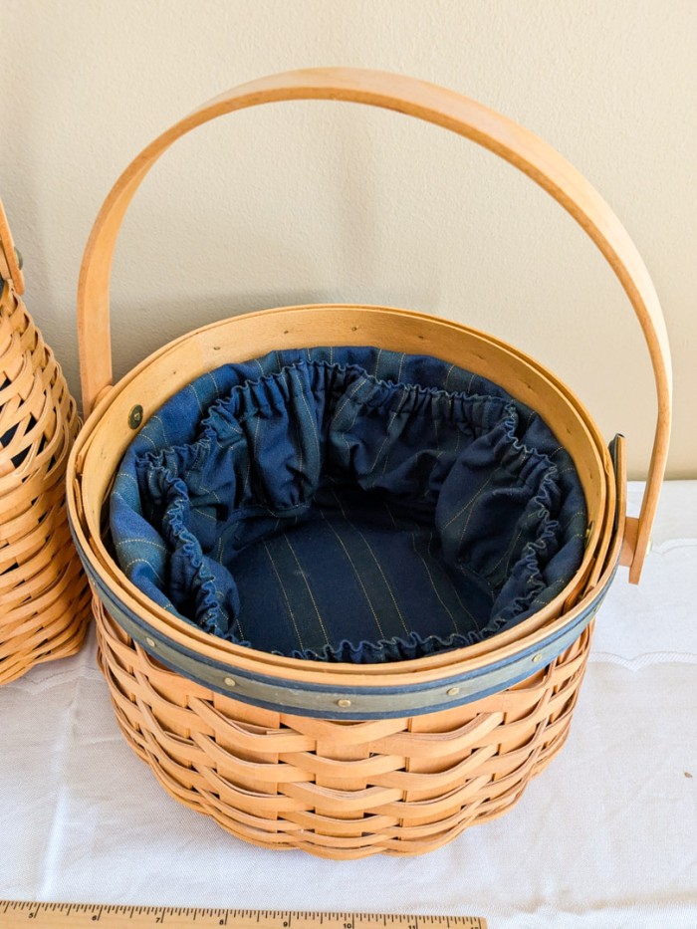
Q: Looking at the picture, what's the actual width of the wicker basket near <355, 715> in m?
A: 0.21
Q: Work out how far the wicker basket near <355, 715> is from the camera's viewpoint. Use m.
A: 0.40
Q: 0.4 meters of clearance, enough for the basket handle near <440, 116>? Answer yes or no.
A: yes
